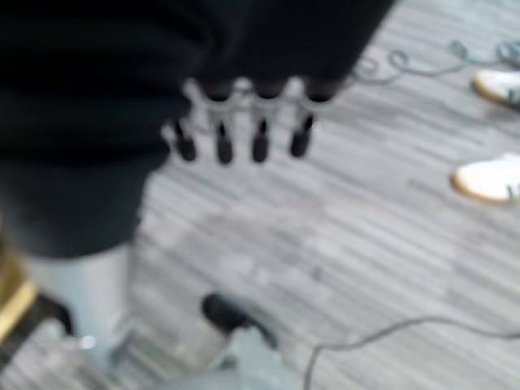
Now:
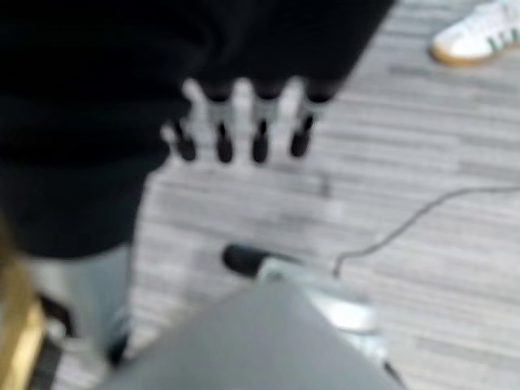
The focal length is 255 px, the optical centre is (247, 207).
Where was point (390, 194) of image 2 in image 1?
[375, 298]
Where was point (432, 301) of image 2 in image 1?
out of view
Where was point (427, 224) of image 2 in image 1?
[401, 340]
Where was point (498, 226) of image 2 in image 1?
[467, 365]
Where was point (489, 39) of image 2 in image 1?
[508, 187]
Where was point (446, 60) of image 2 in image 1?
[464, 191]
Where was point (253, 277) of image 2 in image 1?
[224, 333]
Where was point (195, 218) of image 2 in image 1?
[193, 255]
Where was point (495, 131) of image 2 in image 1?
[490, 272]
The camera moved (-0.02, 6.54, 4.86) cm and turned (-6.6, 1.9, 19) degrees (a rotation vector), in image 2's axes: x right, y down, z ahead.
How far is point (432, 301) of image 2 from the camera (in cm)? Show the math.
Same point in image 1: out of view, so can't triangulate
Estimated depth ≈ 49.6 cm
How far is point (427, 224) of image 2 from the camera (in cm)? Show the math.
Same point in image 1: (401, 340)
Lens distortion: small
Without the rotation = (401, 340) rotated by (6.6, -1.9, -19) degrees = (412, 251)
Disparity in y = 251 − 224 = 27 px
Pixels from centre = 251 − 207 = 44 px
Depth = (focal length × move down − pixels from centre × move ahead) ÷ disparity = (255 × 6.54 − 44 × 4.86) ÷ 27 = (1667.7 − 213.84) ÷ 27 = 1453.86 ÷ 27 = 53.8 cm
